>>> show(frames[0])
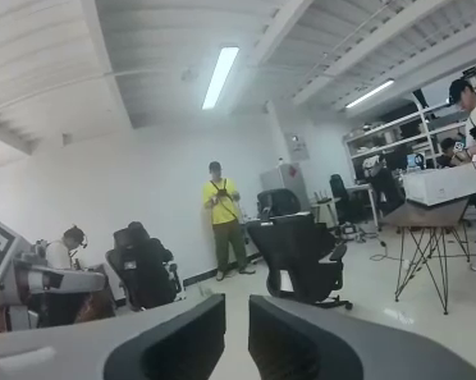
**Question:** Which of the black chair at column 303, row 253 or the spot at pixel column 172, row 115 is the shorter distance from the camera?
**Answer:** That's the black chair at column 303, row 253.

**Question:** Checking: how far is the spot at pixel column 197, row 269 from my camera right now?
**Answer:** It's 9.4 feet away.

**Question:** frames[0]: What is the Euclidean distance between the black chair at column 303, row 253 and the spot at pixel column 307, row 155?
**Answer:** Roughly 9.8 feet.

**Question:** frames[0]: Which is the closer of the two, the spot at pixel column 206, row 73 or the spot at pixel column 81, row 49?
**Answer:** The spot at pixel column 81, row 49 is in front.

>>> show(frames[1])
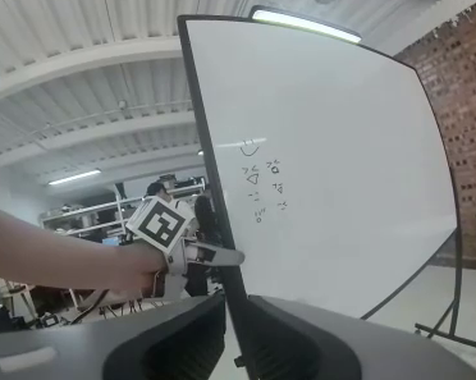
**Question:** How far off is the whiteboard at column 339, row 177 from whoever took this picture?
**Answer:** 1.5 feet from the camera.

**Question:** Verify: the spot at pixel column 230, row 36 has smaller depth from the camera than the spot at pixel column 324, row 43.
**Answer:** Yes.

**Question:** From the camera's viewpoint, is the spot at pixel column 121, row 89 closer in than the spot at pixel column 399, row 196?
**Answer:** No.

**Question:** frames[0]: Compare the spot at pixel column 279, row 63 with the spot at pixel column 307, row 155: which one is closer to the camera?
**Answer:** The spot at pixel column 279, row 63 is nearer the lens.

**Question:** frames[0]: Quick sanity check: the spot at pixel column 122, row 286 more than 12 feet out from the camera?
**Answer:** No.

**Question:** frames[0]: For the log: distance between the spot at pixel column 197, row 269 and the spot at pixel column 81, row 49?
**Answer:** Just about 10.3 feet.

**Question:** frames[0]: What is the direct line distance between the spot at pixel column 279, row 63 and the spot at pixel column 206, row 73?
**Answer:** Just about 3.5 feet.

